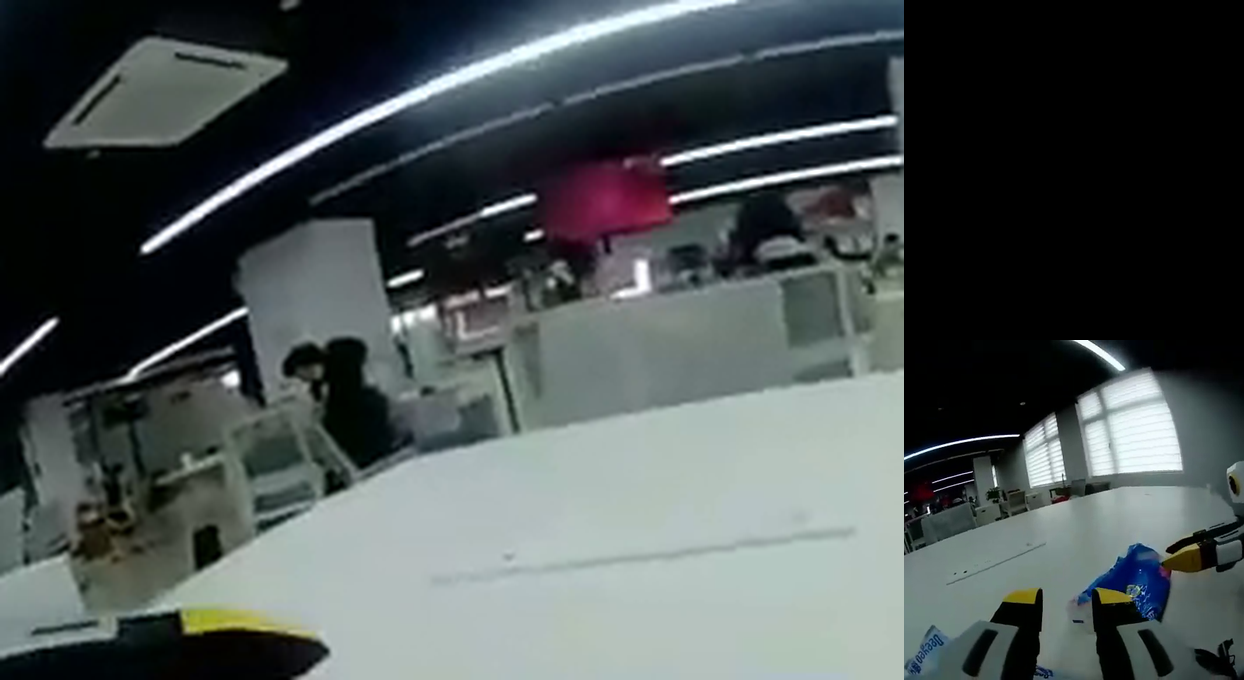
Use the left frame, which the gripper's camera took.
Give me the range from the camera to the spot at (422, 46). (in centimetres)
397.5 centimetres

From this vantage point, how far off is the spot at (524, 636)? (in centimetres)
36.7 centimetres

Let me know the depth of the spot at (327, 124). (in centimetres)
438.9 centimetres

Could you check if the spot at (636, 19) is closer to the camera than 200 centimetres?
No

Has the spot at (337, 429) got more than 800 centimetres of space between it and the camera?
No

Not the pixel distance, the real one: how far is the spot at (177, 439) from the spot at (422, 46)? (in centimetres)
300.1 centimetres

